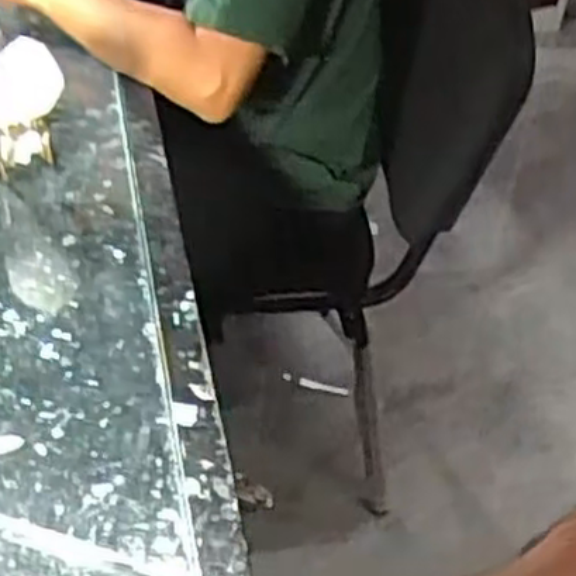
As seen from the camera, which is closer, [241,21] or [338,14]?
[241,21]

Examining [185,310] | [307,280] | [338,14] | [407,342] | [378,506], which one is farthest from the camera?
[407,342]

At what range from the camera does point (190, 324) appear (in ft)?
2.38

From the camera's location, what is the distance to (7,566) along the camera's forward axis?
551 millimetres

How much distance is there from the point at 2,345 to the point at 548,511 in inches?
42.31

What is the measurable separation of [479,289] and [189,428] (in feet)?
4.44

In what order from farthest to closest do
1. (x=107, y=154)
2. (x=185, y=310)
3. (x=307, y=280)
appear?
(x=307, y=280), (x=107, y=154), (x=185, y=310)

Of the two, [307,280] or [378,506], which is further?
[378,506]

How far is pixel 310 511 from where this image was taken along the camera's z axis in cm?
155.2

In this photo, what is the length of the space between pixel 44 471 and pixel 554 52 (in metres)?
2.20

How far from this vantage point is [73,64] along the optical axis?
3.415ft

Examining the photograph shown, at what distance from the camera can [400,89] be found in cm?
153.7

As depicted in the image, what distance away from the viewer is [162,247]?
80.0cm

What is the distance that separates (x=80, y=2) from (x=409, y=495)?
0.88m

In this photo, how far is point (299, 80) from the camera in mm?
1127

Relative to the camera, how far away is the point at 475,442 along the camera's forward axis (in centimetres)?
165.1

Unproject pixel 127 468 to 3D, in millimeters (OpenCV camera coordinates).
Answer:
(-101, 114, 616)

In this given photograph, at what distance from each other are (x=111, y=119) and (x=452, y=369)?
99.4 centimetres

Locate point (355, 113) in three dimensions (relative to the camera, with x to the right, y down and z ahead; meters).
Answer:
(0.080, -0.208, 1.233)

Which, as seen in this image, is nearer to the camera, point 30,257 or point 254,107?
point 30,257

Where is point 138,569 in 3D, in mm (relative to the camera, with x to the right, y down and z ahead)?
(-86, 162, 556)

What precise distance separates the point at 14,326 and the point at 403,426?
1.05m

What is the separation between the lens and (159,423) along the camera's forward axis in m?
0.65
